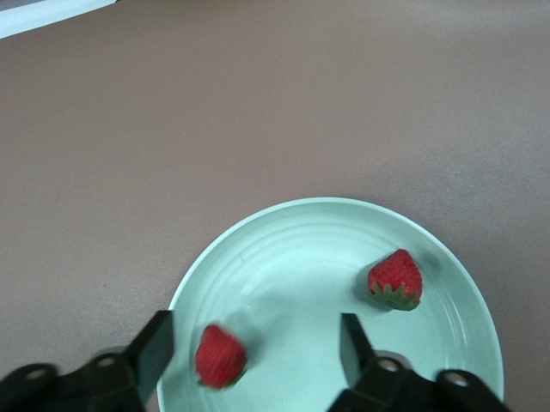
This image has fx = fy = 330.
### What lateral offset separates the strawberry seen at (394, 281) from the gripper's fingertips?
8 cm to the right

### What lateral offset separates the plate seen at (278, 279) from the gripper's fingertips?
1 cm to the right

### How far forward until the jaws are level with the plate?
6 cm

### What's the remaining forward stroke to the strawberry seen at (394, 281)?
3 cm

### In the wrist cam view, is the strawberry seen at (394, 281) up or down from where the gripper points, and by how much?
2 cm up

